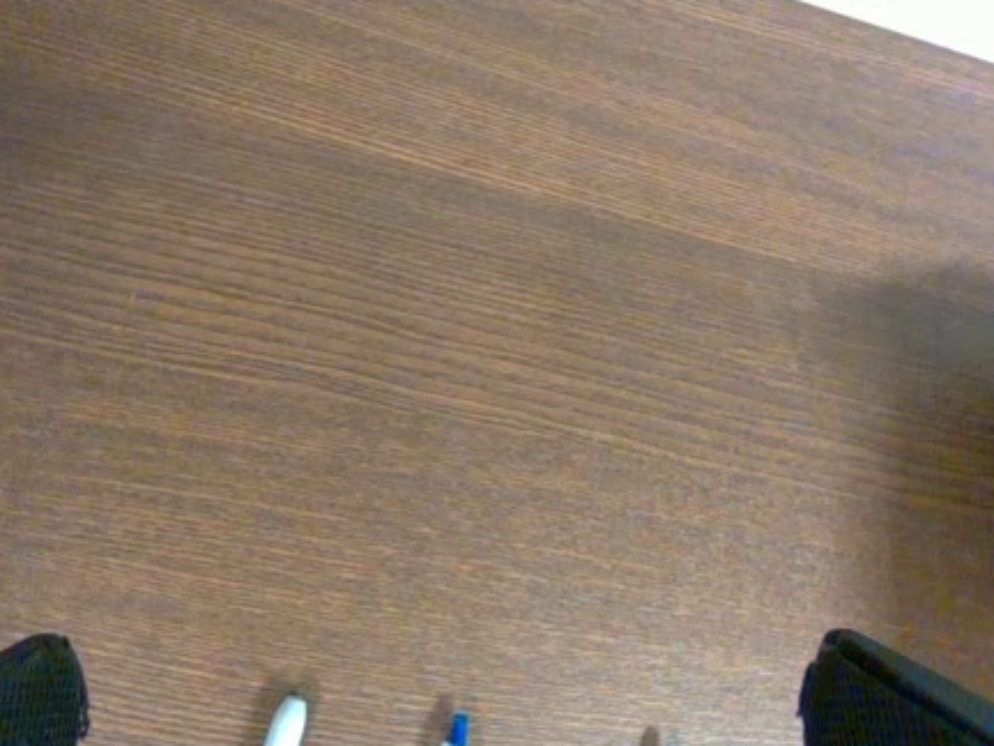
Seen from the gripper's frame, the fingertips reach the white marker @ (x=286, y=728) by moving 0.06 m to the left, 0.13 m down and 0.10 m forward.
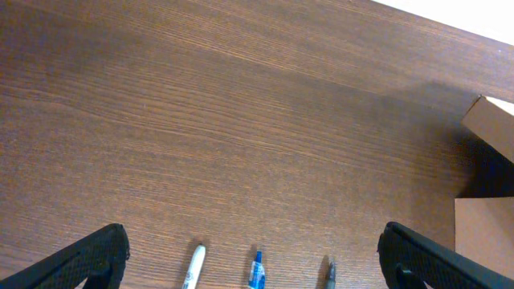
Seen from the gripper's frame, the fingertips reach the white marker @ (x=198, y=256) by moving 0.06 m to the left, 0.13 m down and 0.10 m forward.
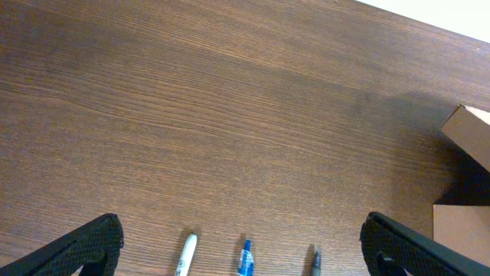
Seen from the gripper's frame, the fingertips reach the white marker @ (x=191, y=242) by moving 0.05 m to the left, 0.13 m down and 0.11 m forward.
